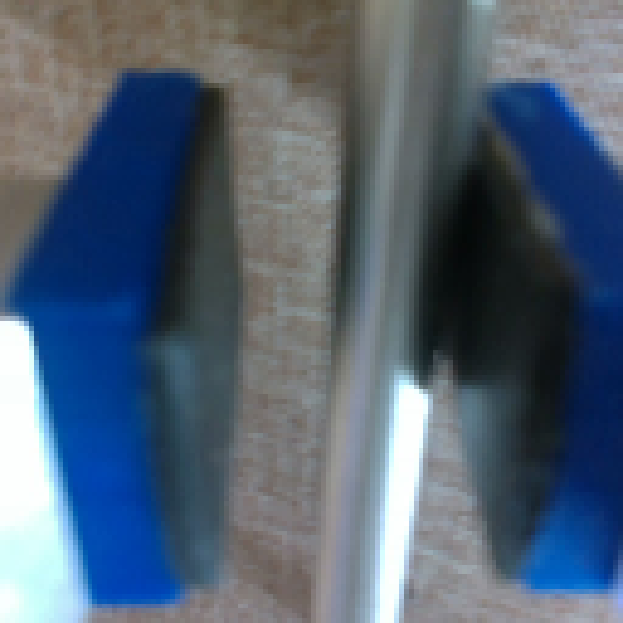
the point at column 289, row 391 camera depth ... 136 millimetres.
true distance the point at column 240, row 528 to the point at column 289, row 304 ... 49 millimetres.
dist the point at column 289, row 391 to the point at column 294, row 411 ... 4 millimetres.
